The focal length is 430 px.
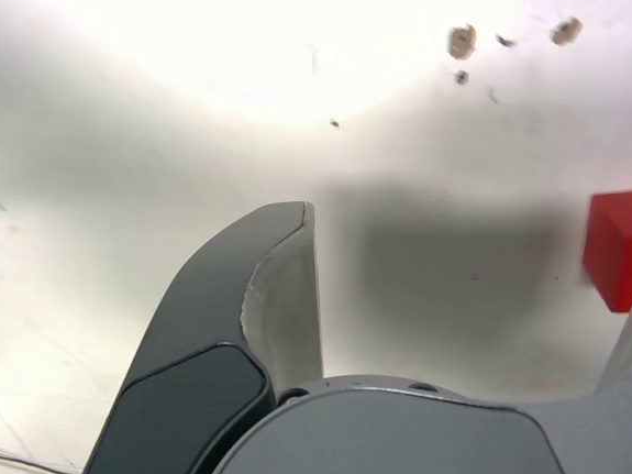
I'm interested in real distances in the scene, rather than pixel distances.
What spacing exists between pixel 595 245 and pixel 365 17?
15.0 centimetres

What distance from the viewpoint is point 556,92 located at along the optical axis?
0.607 ft

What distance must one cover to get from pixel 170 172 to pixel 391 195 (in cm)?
12.2

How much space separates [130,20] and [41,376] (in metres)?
0.33

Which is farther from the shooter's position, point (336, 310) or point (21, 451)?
point (21, 451)

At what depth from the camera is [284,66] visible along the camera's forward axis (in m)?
0.20

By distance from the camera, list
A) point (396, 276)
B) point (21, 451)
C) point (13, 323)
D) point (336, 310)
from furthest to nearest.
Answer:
point (21, 451) → point (13, 323) → point (336, 310) → point (396, 276)

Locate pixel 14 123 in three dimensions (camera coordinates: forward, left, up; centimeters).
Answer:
(24.1, 17.2, 6.5)

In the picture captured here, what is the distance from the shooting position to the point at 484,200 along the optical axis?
21.5 centimetres

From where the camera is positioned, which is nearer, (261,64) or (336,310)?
(261,64)

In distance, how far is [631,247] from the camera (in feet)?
0.56

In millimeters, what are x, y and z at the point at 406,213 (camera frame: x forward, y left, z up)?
(227, -47, 12)

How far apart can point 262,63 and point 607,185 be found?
0.17 metres

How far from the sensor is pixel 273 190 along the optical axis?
0.23m

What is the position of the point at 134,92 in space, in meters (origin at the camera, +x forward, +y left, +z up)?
(0.219, 0.093, 0.074)

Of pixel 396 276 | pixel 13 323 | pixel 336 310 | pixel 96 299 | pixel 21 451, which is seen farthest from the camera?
pixel 21 451

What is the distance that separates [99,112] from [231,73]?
0.263ft

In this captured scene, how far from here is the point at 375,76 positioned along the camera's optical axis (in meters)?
0.20

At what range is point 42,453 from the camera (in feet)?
1.49

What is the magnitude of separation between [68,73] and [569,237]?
270 mm

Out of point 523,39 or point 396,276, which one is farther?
point 396,276

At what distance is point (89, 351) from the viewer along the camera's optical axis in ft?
1.11

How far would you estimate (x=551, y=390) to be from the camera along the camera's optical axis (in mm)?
272
